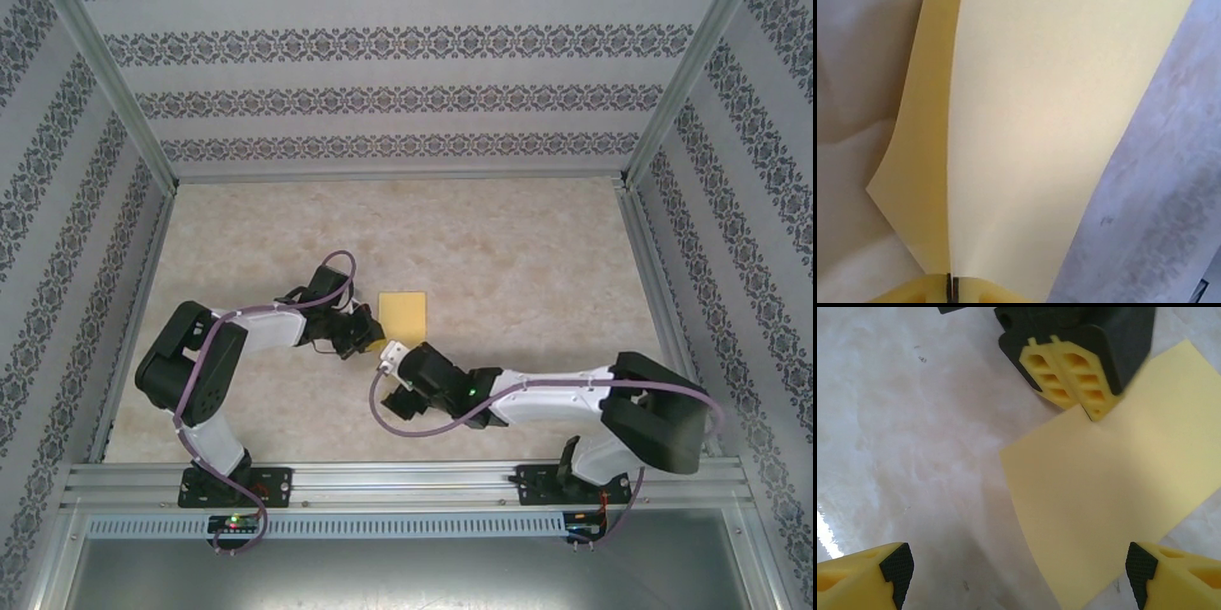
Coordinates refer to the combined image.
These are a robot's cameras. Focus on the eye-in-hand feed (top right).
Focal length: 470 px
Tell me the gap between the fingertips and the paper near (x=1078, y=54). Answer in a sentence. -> The separation between the fingertips and the paper near (x=1078, y=54) measures 7.2 cm.
